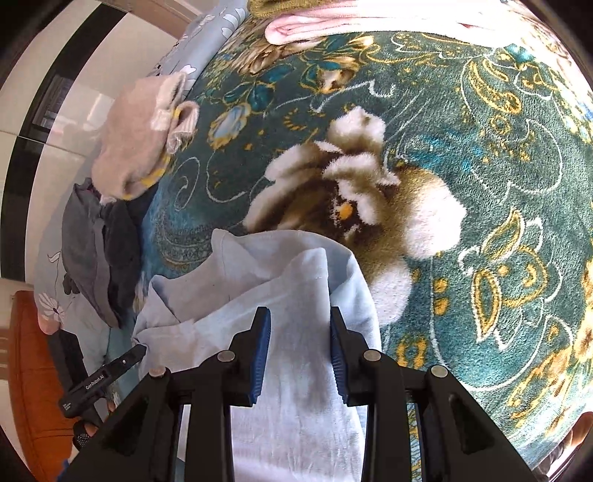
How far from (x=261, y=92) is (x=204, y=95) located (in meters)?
0.18

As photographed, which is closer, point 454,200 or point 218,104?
point 454,200

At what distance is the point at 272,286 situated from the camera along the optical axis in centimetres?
14.7

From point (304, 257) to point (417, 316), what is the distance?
7.5cm

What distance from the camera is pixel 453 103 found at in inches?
4.20

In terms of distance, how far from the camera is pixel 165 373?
2.54 inches

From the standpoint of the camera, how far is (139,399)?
0.165ft

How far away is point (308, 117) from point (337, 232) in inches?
4.39

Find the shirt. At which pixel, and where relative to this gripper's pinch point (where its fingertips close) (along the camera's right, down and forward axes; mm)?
(207, 296), offset (-87, 4, 79)

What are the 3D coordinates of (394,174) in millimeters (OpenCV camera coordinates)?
(63, -52, 130)

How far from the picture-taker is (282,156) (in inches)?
7.24

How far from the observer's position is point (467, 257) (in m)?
0.10

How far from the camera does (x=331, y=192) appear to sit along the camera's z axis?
0.15 meters

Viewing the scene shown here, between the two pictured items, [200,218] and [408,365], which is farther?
[200,218]

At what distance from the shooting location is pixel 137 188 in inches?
11.69

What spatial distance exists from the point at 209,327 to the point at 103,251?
31.6 cm

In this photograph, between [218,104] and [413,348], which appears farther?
[218,104]

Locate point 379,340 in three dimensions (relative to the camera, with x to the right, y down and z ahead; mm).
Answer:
(49, 50, 119)
